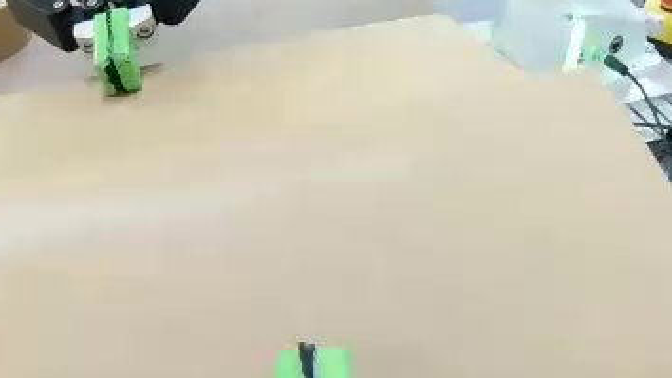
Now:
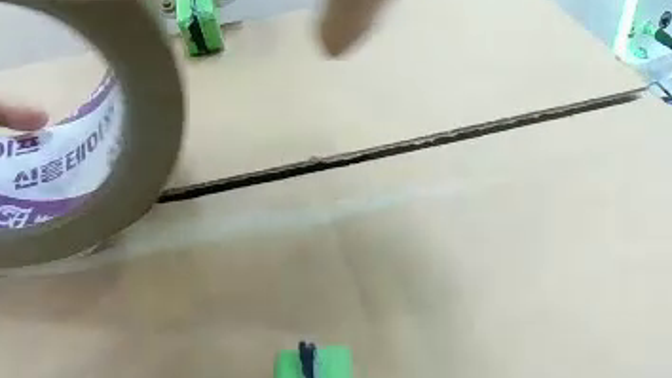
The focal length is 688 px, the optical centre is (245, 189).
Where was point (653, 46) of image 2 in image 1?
[603, 72]
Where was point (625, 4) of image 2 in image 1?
[573, 31]
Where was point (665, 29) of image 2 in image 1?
[615, 54]
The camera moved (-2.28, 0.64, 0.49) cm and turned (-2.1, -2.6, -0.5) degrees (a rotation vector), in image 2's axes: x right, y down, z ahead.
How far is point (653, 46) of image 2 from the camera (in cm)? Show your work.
Same point in image 1: (603, 72)
Lens distortion: too large to triangulate
Depth by eye ≈ 66.8 cm
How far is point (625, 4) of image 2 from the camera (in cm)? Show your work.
Same point in image 1: (573, 31)
Lens distortion: too large to triangulate
Depth by eye ≈ 64.8 cm
